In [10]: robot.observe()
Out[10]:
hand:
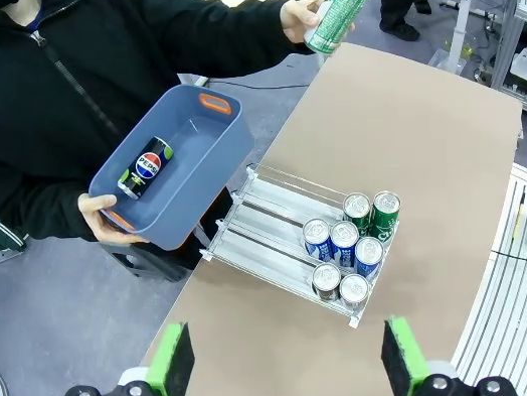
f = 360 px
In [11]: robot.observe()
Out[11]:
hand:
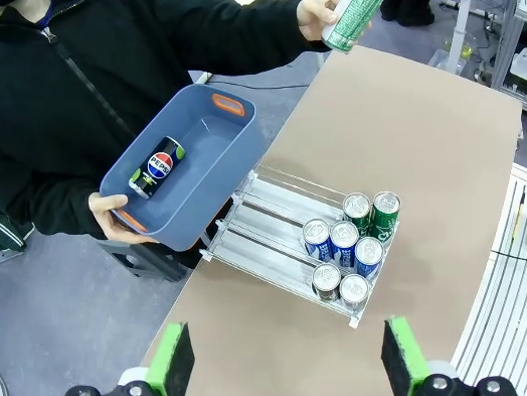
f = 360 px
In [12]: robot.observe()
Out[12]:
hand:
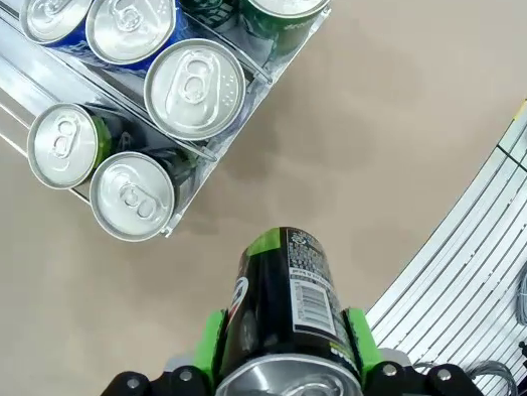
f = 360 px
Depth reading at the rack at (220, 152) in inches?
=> approx. 12.5 inches
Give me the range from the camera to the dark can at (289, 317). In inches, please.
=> approx. 4.6 inches
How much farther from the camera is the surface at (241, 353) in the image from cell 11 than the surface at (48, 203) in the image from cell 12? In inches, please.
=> 15.5 inches
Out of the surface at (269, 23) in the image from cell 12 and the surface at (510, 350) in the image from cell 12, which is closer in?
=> the surface at (269, 23) in the image from cell 12
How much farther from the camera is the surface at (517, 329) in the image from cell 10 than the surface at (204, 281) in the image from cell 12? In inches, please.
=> 14.0 inches
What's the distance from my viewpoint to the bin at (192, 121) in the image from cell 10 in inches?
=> approx. 29.6 inches
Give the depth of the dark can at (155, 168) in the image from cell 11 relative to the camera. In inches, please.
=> approx. 25.4 inches
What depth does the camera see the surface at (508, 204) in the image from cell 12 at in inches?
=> approx. 19.2 inches
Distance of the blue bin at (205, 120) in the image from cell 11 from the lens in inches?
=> approx. 28.9 inches
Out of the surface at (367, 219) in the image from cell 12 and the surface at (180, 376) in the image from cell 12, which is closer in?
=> the surface at (180, 376) in the image from cell 12
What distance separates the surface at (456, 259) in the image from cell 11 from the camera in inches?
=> approx. 27.5 inches
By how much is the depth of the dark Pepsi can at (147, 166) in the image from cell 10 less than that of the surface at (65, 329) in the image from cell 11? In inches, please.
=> 44.5 inches
